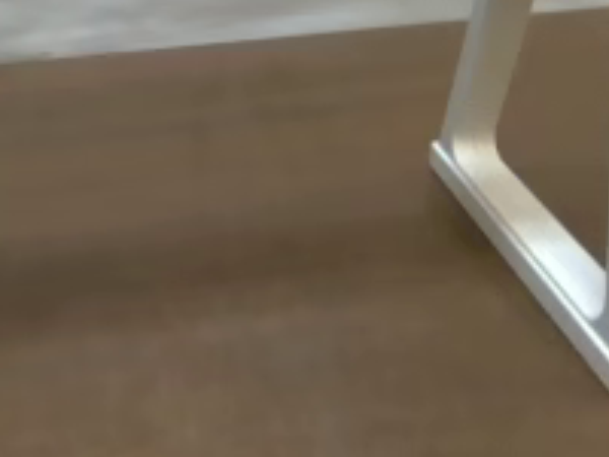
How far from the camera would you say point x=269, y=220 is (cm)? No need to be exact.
46 cm or so.
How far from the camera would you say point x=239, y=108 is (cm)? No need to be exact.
56 cm or so.
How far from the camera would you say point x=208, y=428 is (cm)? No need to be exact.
35 cm or so.
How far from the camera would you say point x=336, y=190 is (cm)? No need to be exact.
49 cm or so.
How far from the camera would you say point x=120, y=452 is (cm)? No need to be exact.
34 cm or so.
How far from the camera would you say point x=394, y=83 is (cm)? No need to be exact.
59 cm or so.
